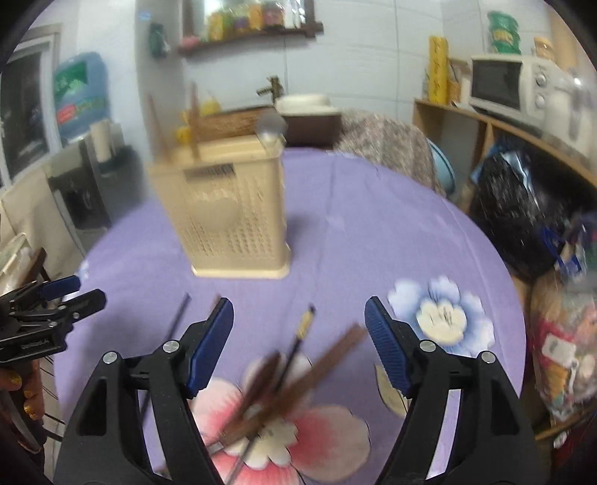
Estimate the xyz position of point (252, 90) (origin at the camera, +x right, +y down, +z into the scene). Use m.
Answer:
(-0.243, -0.791, 1.003)

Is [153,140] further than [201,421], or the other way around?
[153,140]

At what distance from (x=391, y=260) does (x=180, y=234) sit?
0.883 ft

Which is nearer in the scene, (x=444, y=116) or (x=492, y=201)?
(x=492, y=201)

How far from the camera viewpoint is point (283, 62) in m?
0.906

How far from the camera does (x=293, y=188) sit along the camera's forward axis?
46.4 centimetres

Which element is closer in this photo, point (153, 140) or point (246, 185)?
point (246, 185)

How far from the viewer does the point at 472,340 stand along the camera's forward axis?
7.04 inches

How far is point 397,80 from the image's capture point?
0.913m

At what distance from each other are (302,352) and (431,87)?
118.8 cm

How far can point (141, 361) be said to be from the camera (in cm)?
6.1

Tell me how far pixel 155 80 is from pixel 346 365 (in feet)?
4.099

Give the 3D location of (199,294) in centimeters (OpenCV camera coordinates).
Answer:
(-12.3, 6.7, 26.0)

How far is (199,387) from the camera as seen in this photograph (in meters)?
0.062

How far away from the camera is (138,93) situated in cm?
64.8

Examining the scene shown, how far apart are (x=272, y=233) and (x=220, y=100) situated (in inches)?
45.94

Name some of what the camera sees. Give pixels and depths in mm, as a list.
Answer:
- beige slotted utensil holder [233,209]: 219 mm

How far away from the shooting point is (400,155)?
28.94 inches
